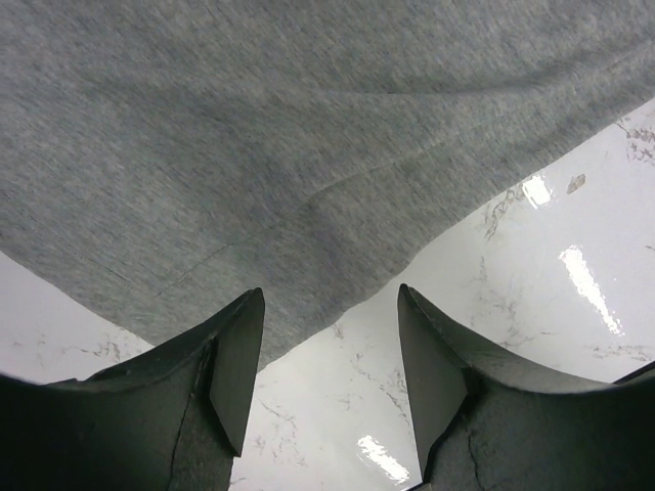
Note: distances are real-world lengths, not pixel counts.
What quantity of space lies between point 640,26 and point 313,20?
0.470ft

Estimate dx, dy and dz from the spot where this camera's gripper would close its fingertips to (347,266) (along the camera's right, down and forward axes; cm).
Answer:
(0.9, -0.8, 6.5)

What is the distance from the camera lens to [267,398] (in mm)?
248

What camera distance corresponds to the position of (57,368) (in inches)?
9.09

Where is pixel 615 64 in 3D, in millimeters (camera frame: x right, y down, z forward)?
(128, -83, 180)

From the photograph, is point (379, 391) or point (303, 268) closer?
point (303, 268)

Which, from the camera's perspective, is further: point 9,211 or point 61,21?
point 9,211

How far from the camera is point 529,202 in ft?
0.67

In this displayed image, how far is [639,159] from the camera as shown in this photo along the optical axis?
0.20 m

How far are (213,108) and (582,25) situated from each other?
0.17m

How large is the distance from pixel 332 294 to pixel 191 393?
0.15 m

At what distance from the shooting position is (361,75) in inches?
7.00

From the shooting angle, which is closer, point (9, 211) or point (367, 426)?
point (9, 211)

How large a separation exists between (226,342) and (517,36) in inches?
6.87

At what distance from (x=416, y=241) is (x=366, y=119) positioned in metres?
0.07

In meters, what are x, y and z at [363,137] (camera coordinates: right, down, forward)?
(0.014, -0.051, 0.188)

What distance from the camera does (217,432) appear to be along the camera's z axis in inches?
3.56

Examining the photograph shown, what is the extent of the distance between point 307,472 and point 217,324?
21.8 centimetres

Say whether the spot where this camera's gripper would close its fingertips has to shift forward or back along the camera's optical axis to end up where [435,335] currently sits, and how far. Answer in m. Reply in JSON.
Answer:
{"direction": "back", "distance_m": 0.052}

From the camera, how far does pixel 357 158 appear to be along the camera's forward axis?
19.2 centimetres

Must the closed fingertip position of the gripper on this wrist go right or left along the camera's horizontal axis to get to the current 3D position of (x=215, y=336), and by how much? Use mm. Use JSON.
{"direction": "left", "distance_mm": 27}

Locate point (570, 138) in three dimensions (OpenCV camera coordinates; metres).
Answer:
(0.115, -0.053, 0.193)

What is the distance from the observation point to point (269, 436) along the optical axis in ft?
0.85

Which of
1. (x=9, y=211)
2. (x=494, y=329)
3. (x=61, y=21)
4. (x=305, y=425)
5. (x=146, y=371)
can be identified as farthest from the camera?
(x=305, y=425)

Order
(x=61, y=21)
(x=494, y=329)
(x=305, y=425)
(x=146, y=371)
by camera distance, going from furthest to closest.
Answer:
(x=305, y=425) > (x=494, y=329) > (x=61, y=21) > (x=146, y=371)

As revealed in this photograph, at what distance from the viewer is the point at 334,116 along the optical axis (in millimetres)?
184

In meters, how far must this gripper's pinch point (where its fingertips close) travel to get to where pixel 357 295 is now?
0.07
